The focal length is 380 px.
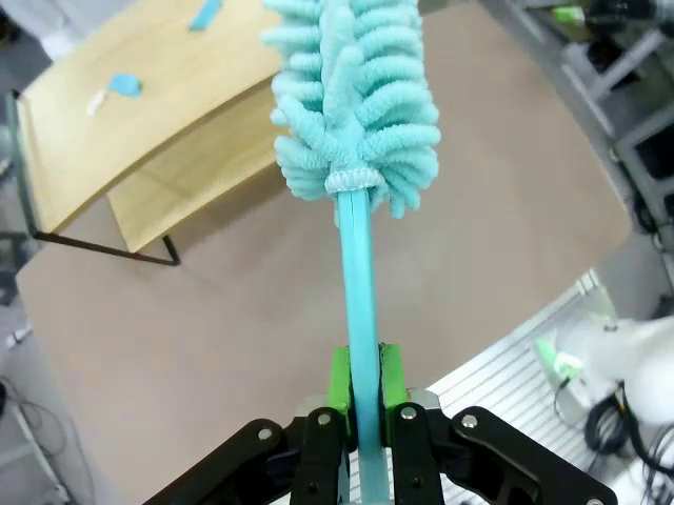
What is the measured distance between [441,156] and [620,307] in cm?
150.3

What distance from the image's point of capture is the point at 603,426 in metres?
0.71

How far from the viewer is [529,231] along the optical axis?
2.073 ft

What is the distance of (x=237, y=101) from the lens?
1.011ft

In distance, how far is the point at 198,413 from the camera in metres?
0.60

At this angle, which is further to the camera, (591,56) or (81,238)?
(591,56)

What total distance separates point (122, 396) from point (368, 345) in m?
0.68

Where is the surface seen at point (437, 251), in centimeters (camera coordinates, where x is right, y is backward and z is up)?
(16.2, -62.9, 1.2)

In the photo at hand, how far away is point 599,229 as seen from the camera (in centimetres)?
63.2

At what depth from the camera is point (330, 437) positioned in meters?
0.10

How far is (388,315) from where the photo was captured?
620 millimetres

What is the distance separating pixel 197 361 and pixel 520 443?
61.9 cm

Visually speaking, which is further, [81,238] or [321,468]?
[81,238]

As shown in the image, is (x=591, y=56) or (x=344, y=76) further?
(x=591, y=56)

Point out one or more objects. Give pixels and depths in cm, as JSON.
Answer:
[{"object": "fluffy duster", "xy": [358, 95], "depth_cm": 10.7}]

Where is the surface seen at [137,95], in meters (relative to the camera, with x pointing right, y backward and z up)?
(-0.190, -0.299, 0.153)

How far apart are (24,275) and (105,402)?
33.9cm

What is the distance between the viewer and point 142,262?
0.63 meters
